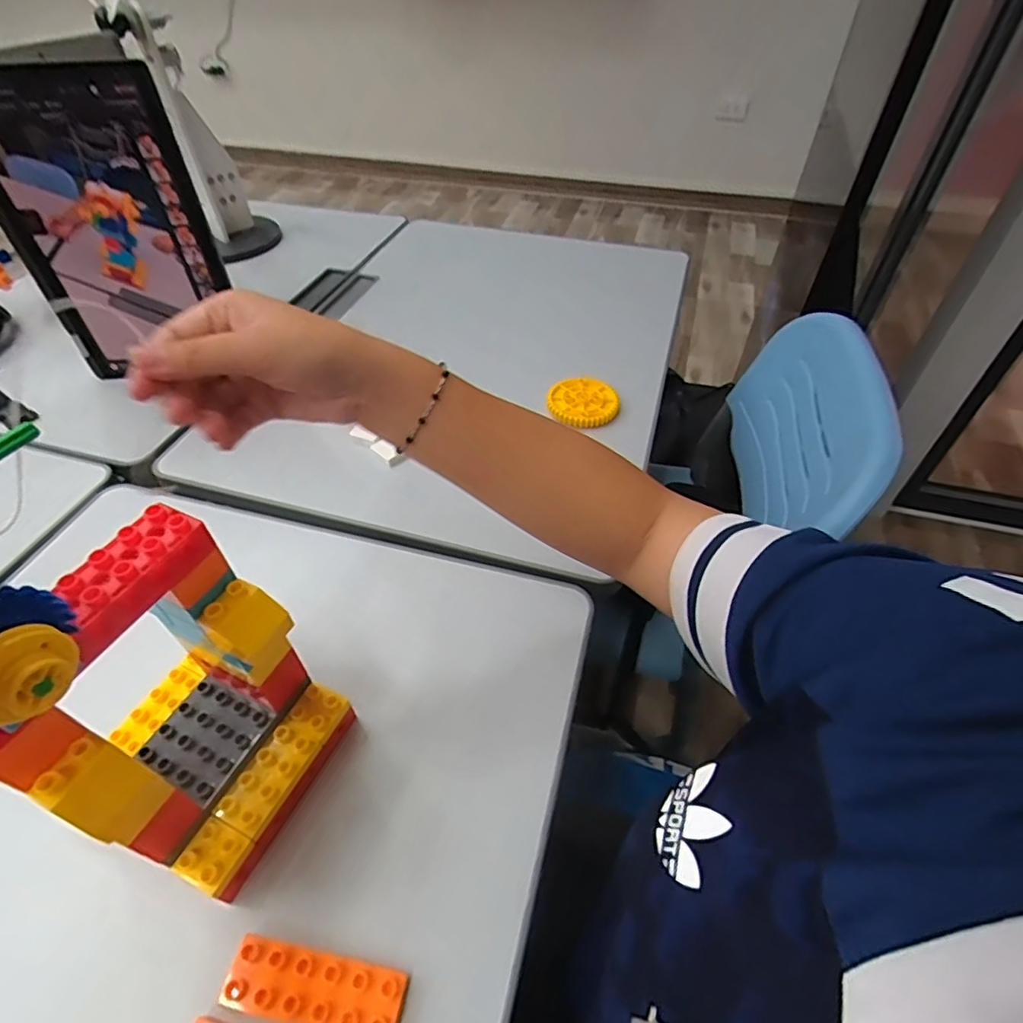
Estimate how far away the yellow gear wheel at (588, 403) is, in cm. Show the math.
Endpoints: (546, 403), (620, 403)
Actual size ≈ 8.6 cm
Size in pixels = 620 - 546 = 74 px
Focal length ≈ 570 px
Depth = focal length * actual size / size in pixels = 570 * 8.6 / 74 = 66.2 cm
